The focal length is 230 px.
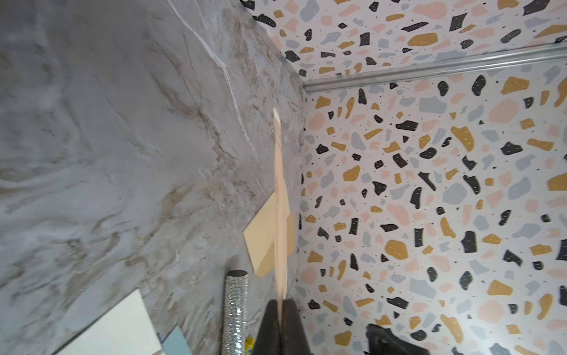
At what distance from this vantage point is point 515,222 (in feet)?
1.96

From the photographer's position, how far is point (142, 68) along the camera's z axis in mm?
266

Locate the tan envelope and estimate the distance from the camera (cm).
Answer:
[261,238], 52.6 cm

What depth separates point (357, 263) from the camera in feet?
2.42

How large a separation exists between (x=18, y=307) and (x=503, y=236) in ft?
2.94

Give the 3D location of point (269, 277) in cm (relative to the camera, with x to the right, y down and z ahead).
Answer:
(-3.4, 23.3, 57.5)

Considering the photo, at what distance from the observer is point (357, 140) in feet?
2.46

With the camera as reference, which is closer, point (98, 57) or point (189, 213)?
point (98, 57)

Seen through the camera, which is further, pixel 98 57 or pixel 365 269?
pixel 365 269

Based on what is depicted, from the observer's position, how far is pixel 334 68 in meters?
0.70

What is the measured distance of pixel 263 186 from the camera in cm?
52.6

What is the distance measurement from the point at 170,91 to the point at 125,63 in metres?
0.06

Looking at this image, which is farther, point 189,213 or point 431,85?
point 431,85

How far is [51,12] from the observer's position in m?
0.20

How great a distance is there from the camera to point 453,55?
61.7 cm

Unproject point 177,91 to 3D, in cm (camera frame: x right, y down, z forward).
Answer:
(-14.1, -10.7, 31.1)

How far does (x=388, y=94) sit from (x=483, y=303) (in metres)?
0.60

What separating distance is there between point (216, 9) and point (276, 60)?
0.21 metres
